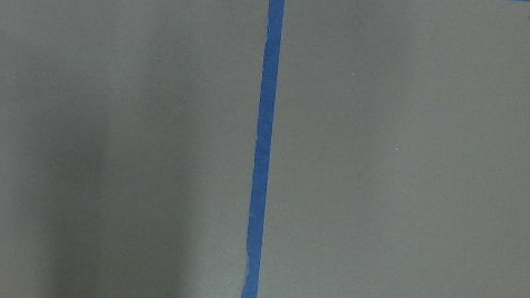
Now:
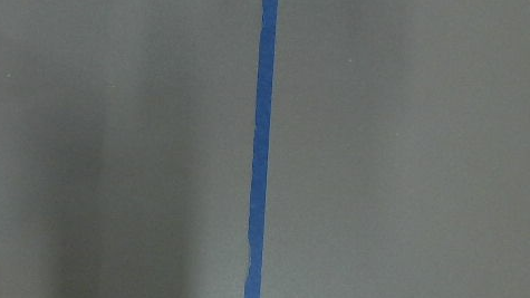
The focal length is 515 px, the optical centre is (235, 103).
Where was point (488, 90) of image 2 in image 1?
[488, 108]
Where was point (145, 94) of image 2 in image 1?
[149, 100]
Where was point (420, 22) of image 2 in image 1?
[423, 39]
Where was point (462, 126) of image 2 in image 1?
[461, 143]
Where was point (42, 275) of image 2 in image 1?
[40, 277]
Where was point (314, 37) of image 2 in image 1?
[318, 50]
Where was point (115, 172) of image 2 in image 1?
[116, 177]
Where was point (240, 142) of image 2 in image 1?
[241, 151]
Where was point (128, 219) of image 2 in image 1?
[128, 224]
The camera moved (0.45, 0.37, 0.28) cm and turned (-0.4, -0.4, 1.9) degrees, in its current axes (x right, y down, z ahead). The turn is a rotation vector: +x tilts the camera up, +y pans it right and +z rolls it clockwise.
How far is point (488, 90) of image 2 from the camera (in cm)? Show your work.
In image 1: (488, 108)
Lens distortion: small
Corrected for the turn = (488, 108) rotated by (0.4, 0.4, -1.9) degrees = (492, 96)
Parallax in y = 96 - 90 = 6 px, too small to triangulate
Depth ≈ 33.4 cm
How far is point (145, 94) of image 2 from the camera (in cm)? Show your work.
In image 1: (149, 100)
Lens distortion: small
Corrected for the turn = (149, 100) rotated by (0.4, 0.4, -1.9) degrees = (153, 99)
Parallax in x = 153 - 145 = 8 px, too small to triangulate
Depth ≈ 33.6 cm
